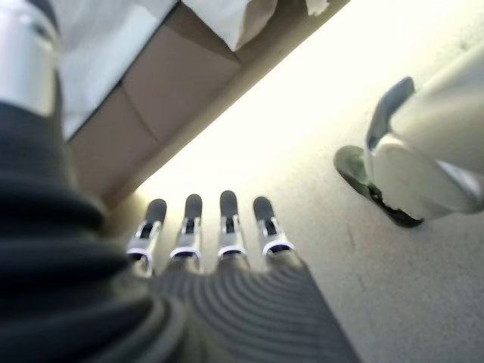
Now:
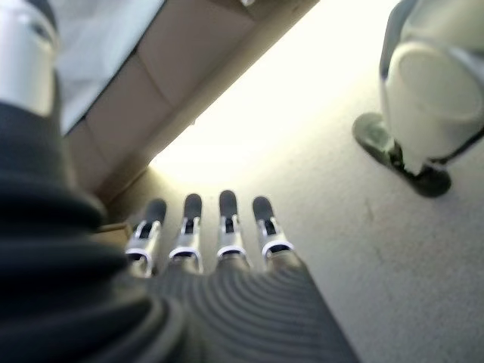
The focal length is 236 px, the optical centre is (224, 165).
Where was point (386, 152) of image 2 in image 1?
[366, 186]
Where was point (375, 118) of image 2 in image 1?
[356, 152]
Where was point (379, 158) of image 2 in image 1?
[359, 189]
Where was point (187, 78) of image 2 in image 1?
[174, 113]
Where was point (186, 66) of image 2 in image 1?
[172, 101]
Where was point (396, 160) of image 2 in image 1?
[375, 194]
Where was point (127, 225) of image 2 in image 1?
hidden
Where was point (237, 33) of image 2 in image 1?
[223, 74]
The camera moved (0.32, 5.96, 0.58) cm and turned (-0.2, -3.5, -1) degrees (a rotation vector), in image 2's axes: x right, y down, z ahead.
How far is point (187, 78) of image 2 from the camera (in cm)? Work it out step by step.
Same point in image 1: (174, 113)
Lens distortion: small
With the camera's turn undone = (174, 113) rotated by (0.2, 3.5, 1) degrees = (190, 112)
Parallax in y = 112 − 78 = 34 px
Pixels from centre = 112 − 165 = -53 px
Depth = (focal length × move down − pixels from centre × move ahead) / parallax = (236 × 5.96 − (-53) × 0.58) / 34 = (1406.56 − (-30.74)) / 34 = 1437.3 / 34 = 42.3 cm
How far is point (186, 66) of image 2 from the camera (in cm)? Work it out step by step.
Same point in image 1: (172, 101)
Lens distortion: small
With the camera's turn undone = (172, 101) rotated by (0.2, 3.5, 1) degrees = (188, 100)
Parallax in y = 100 − 66 = 34 px
Pixels from centre = 100 − 165 = -65 px
Depth = (focal length × move down − pixels from centre × move ahead) / parallax = (236 × 5.96 − (-65) × 0.58) / 34 = (1406.56 − (-37.7)) / 34 = 1444.26 / 34 = 42.5 cm
